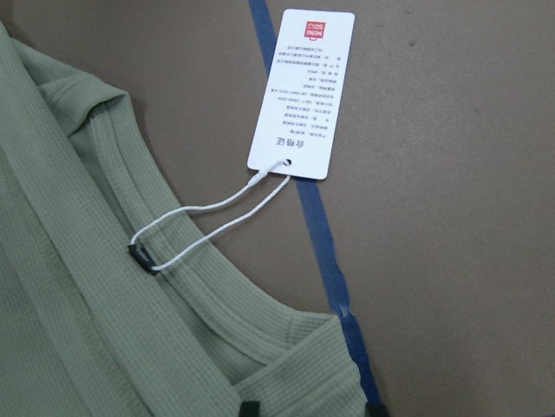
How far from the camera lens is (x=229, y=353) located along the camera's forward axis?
17.6cm

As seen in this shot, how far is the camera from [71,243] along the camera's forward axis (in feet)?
0.614

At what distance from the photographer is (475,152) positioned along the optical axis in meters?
0.190

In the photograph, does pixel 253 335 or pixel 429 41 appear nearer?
pixel 253 335

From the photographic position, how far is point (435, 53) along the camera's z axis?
21.0 centimetres

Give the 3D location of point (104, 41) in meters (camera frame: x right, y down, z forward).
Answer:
(-0.105, -0.100, 0.241)

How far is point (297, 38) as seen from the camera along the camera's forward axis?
0.224 meters

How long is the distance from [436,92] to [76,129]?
0.636 ft

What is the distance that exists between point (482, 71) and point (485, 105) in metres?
0.020

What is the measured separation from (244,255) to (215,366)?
0.162 feet

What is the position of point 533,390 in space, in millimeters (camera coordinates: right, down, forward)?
(100, 72, 156)

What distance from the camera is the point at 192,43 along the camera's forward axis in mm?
232

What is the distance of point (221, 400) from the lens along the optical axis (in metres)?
0.160

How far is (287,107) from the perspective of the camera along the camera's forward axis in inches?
8.31

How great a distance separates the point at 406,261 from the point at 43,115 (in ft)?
0.643

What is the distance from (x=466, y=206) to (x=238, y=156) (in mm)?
112

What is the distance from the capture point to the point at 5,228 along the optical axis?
0.197 meters

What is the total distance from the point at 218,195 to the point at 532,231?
0.144 metres

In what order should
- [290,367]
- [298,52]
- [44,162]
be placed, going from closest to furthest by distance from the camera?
[290,367] → [44,162] → [298,52]

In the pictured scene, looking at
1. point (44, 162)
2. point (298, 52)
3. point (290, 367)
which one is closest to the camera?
point (290, 367)

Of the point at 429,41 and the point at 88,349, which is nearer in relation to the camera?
the point at 88,349

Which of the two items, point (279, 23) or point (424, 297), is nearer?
point (424, 297)

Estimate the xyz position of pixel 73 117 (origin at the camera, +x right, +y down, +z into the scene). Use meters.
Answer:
(-0.115, -0.050, 0.224)
